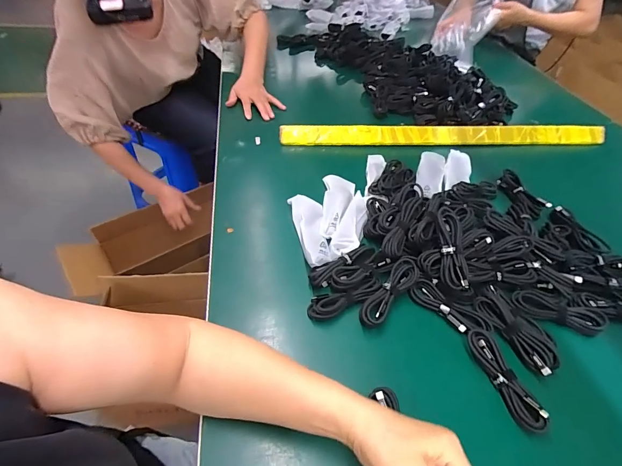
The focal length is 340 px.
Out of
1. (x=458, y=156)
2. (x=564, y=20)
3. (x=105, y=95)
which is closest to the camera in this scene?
(x=458, y=156)

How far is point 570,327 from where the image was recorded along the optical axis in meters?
0.45

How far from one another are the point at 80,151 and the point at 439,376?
2522 millimetres

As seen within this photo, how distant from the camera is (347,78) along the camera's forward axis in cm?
101.1

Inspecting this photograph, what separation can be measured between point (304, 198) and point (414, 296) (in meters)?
0.24

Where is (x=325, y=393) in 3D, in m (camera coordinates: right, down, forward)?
(0.013, 0.145, 0.304)

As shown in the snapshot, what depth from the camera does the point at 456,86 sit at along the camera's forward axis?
0.84 m

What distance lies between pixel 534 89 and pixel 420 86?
1.976ft

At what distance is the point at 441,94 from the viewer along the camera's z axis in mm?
864

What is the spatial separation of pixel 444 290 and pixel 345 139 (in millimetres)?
408

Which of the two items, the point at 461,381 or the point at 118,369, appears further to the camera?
the point at 461,381

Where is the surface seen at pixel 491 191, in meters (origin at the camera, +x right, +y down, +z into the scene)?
(0.342, -0.078, 0.635)

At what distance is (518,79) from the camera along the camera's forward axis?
1.21 meters

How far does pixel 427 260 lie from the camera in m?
0.48

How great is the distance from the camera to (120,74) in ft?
2.94

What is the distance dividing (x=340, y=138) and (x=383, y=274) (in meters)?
0.37

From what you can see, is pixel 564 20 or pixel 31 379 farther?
pixel 564 20

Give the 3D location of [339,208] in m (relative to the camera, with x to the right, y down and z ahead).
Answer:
(0.048, -0.042, 0.561)

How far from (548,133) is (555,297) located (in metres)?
0.49

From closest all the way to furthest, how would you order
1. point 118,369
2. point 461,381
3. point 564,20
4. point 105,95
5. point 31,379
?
point 31,379, point 118,369, point 461,381, point 105,95, point 564,20

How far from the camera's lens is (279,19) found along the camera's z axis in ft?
4.78

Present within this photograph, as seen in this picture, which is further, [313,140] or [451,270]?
[313,140]

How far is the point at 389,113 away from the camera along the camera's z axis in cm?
85.4
